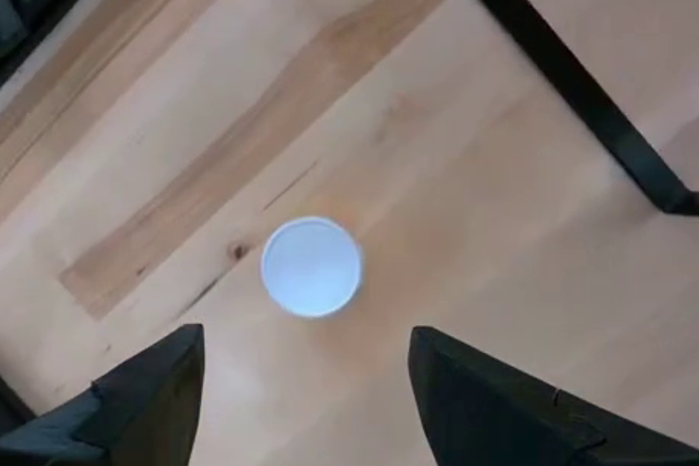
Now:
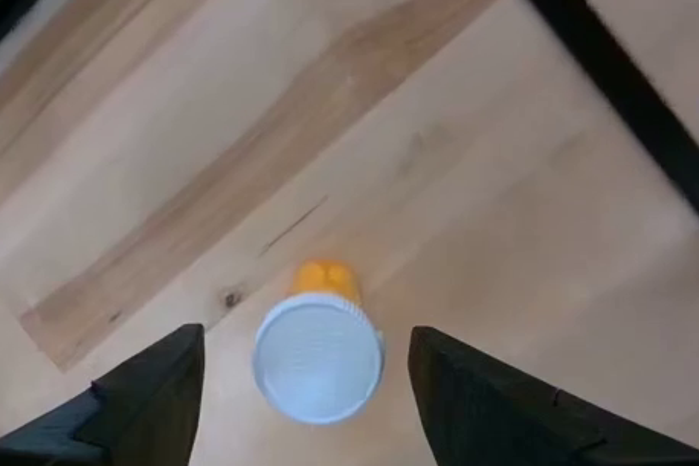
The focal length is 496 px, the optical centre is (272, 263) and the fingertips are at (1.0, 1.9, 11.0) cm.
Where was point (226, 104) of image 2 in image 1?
[231, 87]
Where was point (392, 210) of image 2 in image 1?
[371, 170]
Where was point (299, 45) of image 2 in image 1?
[291, 35]
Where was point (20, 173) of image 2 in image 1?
[59, 150]
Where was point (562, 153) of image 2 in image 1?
[508, 119]
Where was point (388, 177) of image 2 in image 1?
[366, 144]
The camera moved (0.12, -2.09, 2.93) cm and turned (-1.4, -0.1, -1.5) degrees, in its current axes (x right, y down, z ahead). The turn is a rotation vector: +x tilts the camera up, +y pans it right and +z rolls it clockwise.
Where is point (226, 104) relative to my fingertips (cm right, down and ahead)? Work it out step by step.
Match in image 1: (231, 87)
Lens distortion: small
Corrected for the turn = (231, 87) rotated by (1.4, 0.1, 1.5) degrees = (236, 72)
Disparity in y = 72 - 104 = -32 px
Pixels from centre = 72 - 263 = -191 px
Depth = (focal length * move down - pixels from centre * move ahead) / disparity = (496 * (-2.09) - (-191) * 2.93) / (-32) = (-1036.64 - (-559.63)) / (-32) = -477.01 / (-32) = 14.9 cm
Right of the camera = (x - centre x) * depth / focal length = (226 - 272) * 14.9 / 496 = -1.4 cm
Down from the camera = (y - centre y) * depth / focal length = (104 - 263) * 14.9 / 496 = -4.8 cm
From the fingertips = (right, down, depth) - fingertips = (-1.4, -4.8, 14.9) - (1.0, 1.9, 11.0) = (-2.4, -6.7, 3.9) cm
Between the fingers? no
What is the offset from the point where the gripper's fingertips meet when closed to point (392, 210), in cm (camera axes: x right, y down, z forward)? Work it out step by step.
Match in image 1: (371, 170)
Lens distortion: small
Corrected for the turn = (371, 170) rotated by (1.4, 0.1, 1.5) degrees = (375, 160)
Disparity in y = 160 - 210 = -50 px
Pixels from centre = 160 - 263 = -103 px
Depth = (focal length * move down - pixels from centre * move ahead) / disparity = (496 * (-2.09) - (-103) * 2.93) / (-50) = (-1036.64 - (-301.79)) / (-50) = -734.85 / (-50) = 14.7 cm
Right of the camera = (x - centre x) * depth / focal length = (392 - 272) * 14.7 / 496 = 3.6 cm
Down from the camera = (y - centre y) * depth / focal length = (210 - 263) * 14.7 / 496 = -1.6 cm
From the fingertips = (right, down, depth) - fingertips = (3.6, -1.6, 14.7) - (1.0, 1.9, 11.0) = (2.6, -3.5, 3.7) cm
Between the fingers? no
